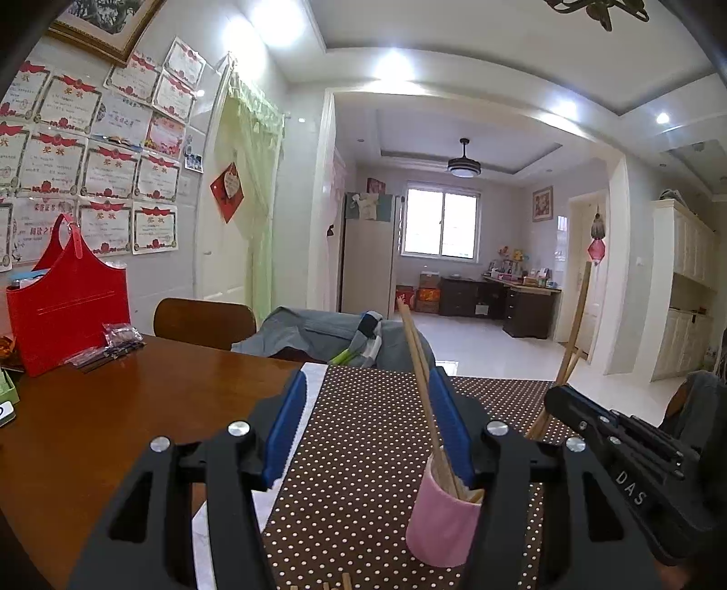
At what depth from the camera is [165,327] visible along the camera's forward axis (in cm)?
78.3

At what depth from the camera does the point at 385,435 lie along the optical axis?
37.8 cm

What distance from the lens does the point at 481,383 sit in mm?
555

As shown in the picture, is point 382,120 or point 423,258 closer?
point 382,120

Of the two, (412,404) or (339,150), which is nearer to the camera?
(412,404)

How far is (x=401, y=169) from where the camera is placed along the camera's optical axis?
4.529 m

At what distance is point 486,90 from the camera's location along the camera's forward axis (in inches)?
69.04

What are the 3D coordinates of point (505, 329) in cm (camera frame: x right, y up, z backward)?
(204.4, -38.3, -372.7)

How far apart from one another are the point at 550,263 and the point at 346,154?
339.7 centimetres

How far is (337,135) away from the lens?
112.28 inches

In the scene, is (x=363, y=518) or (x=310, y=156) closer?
(x=363, y=518)

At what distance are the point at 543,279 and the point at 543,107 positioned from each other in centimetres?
254.8

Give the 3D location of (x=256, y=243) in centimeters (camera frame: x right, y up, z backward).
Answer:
(-86.3, 47.1, -206.1)

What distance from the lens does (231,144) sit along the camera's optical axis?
143.9 centimetres

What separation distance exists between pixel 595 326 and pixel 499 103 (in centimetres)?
260.2

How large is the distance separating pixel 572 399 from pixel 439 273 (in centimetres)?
479.2

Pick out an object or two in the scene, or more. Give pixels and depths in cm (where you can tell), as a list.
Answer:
- pink cup [442, 522]: 15.3 cm
- red bag [68, 308]
- wooden table [113, 417]
- brown dotted mat [363, 453]: 33.5 cm
- chair [204, 322]: 79.3 cm

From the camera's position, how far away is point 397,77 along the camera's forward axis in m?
1.795
